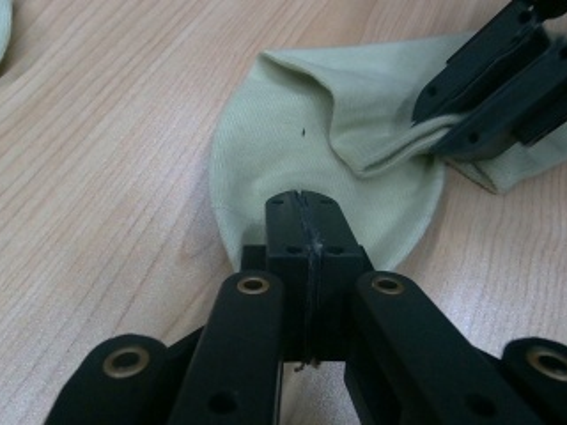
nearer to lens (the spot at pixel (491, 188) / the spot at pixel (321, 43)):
The spot at pixel (491, 188)
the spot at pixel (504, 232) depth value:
122 mm
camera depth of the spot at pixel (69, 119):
132 mm
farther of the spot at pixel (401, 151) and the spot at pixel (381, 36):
The spot at pixel (381, 36)
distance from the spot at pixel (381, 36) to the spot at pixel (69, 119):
127 mm
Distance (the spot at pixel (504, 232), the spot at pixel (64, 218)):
135 mm
